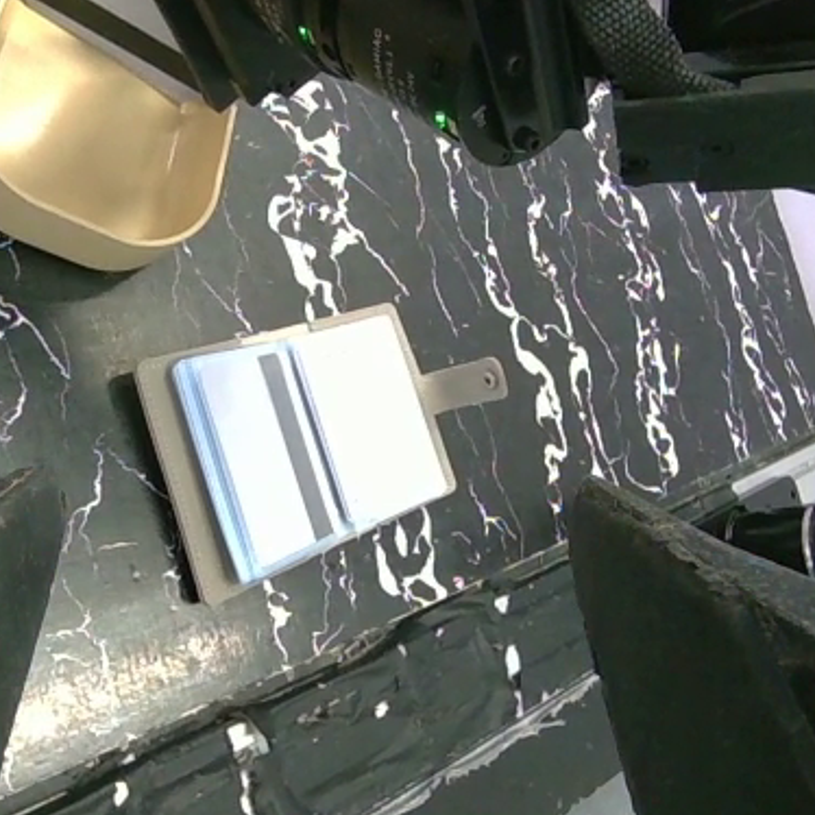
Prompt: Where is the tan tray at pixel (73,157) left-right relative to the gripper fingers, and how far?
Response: Left 10.4 cm

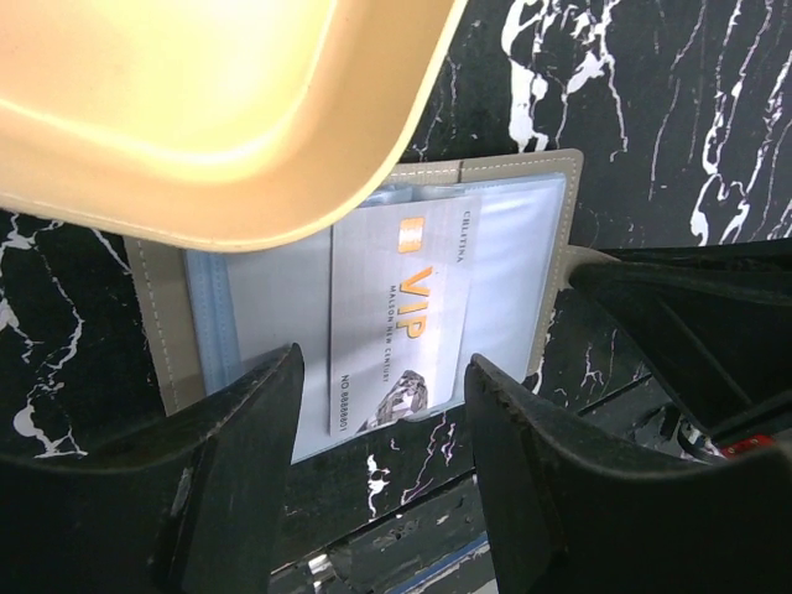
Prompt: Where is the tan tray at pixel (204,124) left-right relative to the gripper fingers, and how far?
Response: Left 4.2 cm

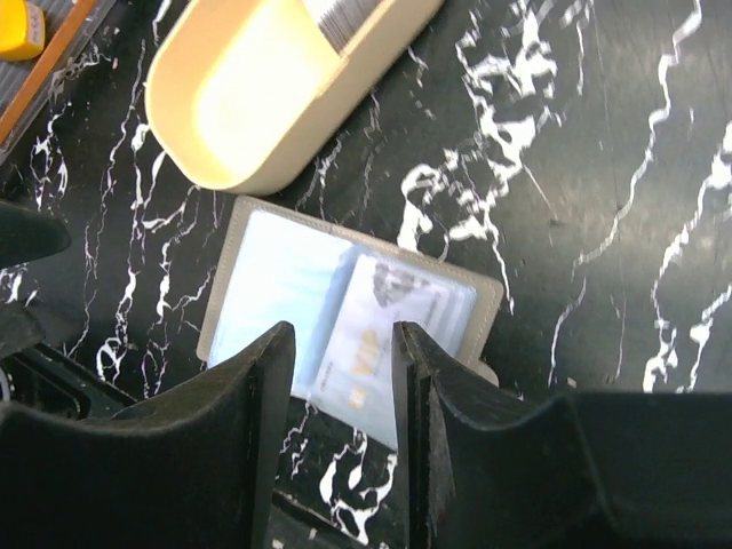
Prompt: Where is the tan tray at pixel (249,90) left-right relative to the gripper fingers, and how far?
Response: Left 6.2 cm

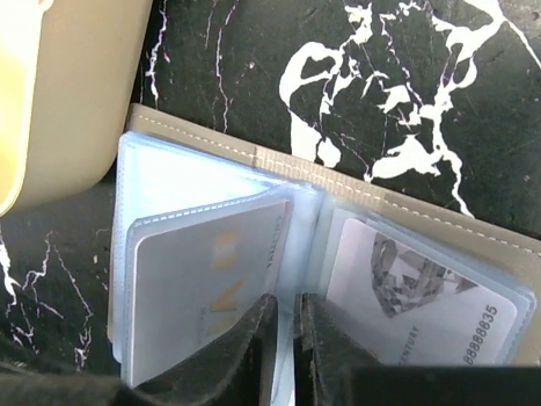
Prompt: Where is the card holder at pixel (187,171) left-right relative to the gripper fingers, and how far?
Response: Left 2.9 cm

